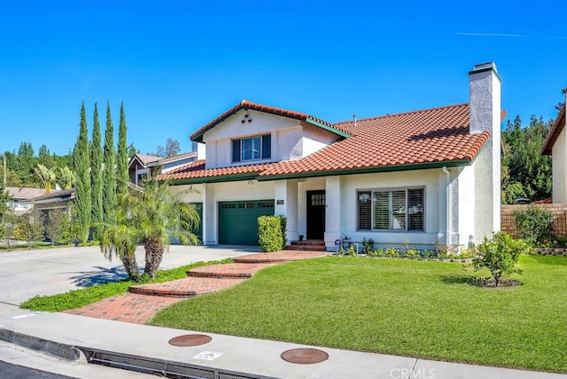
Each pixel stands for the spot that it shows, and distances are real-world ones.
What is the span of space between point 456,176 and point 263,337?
397 inches

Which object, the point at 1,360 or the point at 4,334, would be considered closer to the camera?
the point at 1,360

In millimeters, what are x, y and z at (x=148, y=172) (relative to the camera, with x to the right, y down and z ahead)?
(-9689, -1231, 30912)

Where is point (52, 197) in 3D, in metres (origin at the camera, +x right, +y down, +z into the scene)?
(-18.69, 0.66, 34.73)

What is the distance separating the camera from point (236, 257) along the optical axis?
618 inches

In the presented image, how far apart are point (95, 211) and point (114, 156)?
4.11 meters

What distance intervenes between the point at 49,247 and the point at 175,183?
9119mm

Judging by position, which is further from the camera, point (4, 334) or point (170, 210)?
point (170, 210)

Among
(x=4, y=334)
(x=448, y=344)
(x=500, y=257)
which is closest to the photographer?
(x=448, y=344)

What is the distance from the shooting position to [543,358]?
17.5ft

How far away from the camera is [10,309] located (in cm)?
964

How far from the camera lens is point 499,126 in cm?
1735

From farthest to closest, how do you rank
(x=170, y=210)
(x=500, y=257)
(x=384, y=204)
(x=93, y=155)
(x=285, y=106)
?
(x=93, y=155) > (x=285, y=106) > (x=384, y=204) > (x=170, y=210) > (x=500, y=257)

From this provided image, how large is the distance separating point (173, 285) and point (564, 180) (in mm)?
19513

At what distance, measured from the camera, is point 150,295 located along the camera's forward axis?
1034 cm

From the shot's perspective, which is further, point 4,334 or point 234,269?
point 234,269

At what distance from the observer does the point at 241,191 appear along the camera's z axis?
68.0 ft

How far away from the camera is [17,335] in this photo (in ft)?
24.7

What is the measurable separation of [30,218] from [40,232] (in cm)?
211

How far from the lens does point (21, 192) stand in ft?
188

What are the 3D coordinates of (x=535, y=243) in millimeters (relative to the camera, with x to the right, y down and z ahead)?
(9515, 2043, 16307)

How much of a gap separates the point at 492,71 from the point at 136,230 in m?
13.7

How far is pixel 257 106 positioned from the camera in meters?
19.8
